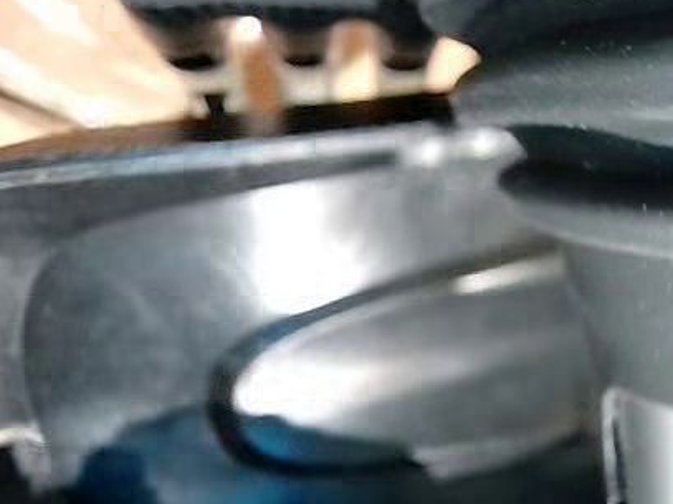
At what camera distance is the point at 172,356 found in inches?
6.16

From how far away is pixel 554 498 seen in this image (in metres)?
0.16

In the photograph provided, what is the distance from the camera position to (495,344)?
0.492 ft

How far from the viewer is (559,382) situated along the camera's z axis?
0.15 m
